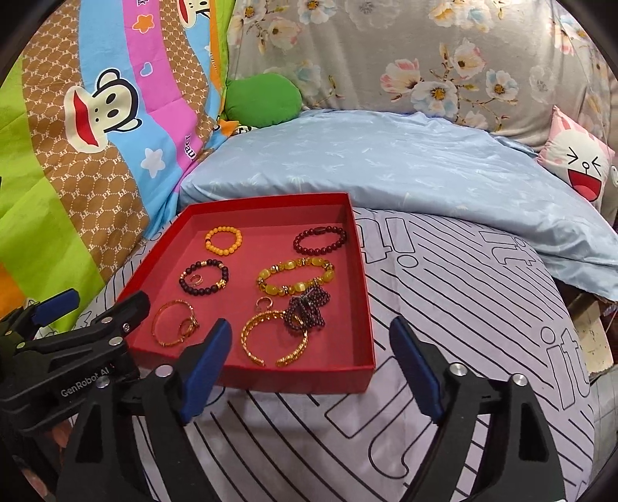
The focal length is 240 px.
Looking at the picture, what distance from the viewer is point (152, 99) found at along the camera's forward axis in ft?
1.205

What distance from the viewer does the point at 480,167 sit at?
448 mm

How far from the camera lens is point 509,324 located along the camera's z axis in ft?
0.589

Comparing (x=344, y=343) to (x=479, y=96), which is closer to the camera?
(x=344, y=343)

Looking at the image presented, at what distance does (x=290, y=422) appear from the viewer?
0.147 metres

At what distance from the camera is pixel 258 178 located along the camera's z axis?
40.6cm

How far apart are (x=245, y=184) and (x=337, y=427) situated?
393mm

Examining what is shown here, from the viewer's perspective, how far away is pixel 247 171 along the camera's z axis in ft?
1.421

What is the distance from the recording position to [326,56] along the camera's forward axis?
2.470ft

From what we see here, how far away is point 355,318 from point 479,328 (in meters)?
0.128

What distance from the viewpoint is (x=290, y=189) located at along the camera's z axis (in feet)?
1.272

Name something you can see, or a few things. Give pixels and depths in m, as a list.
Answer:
- gold cuff (255, 349): 0.197 m

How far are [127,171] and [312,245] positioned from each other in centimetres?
35.5

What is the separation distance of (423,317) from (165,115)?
0.618m

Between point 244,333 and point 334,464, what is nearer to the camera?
point 334,464

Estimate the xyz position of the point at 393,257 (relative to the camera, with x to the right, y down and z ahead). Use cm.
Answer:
(10.0, -0.3, 27.4)

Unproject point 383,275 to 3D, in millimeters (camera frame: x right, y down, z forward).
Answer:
(81, 17, 254)

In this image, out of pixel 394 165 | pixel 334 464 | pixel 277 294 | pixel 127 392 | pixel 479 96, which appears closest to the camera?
pixel 127 392
